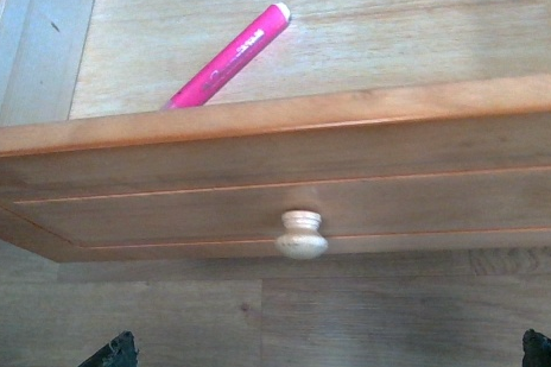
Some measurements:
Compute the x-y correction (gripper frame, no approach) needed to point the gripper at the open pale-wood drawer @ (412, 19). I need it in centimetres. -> 7.4 cm right / 4.1 cm up
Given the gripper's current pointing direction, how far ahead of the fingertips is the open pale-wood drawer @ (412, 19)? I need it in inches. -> roughly 9.9 in
